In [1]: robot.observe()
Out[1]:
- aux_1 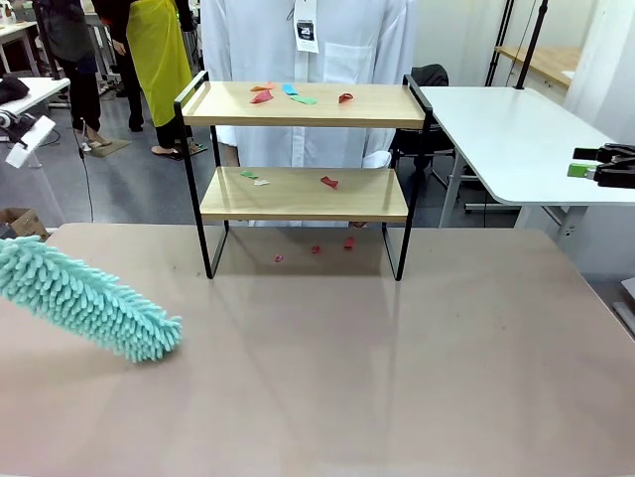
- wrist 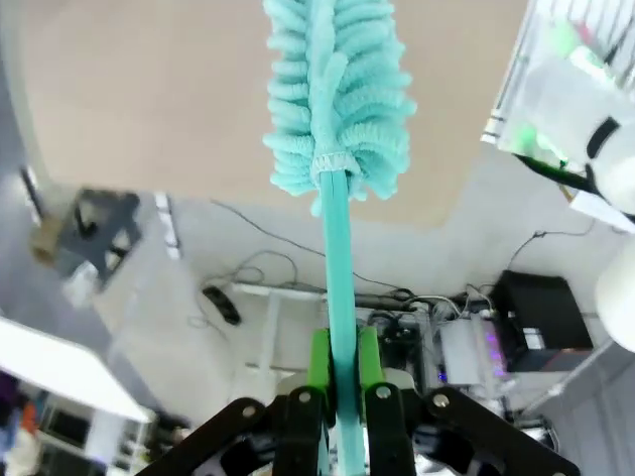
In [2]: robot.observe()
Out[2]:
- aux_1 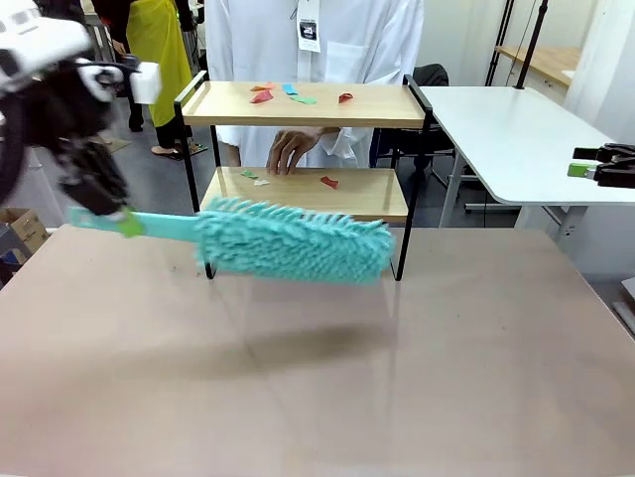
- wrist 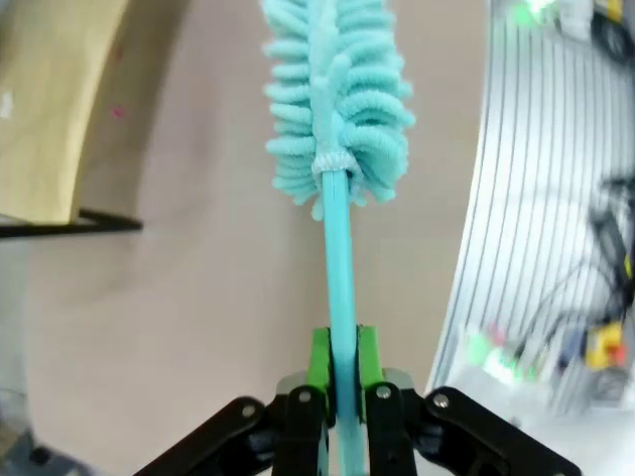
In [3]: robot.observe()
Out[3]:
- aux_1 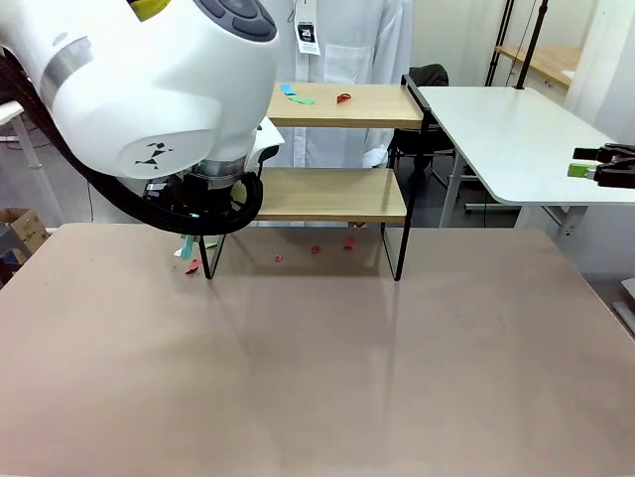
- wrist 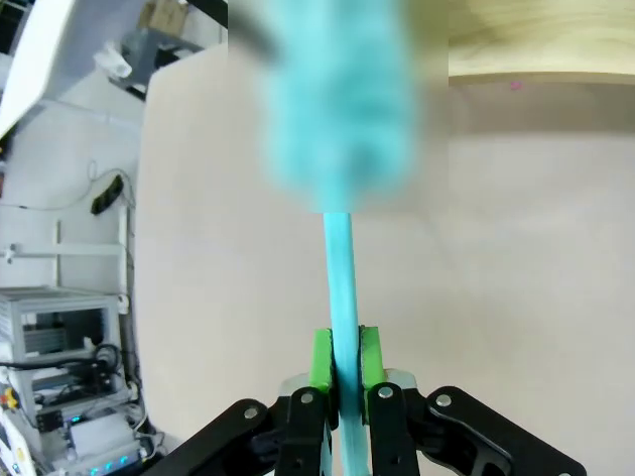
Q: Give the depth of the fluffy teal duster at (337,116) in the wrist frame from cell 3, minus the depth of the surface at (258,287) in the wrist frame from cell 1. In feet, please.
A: -6.1
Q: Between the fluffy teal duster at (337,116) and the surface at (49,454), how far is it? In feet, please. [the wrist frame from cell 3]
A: 7.4
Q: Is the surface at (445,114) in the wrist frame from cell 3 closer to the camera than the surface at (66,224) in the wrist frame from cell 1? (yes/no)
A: yes
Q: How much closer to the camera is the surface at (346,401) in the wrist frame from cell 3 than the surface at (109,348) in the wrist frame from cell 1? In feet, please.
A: 8.6
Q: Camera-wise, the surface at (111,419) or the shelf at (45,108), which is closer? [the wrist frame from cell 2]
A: shelf at (45,108)
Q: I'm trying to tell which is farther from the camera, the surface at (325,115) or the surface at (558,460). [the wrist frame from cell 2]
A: surface at (325,115)
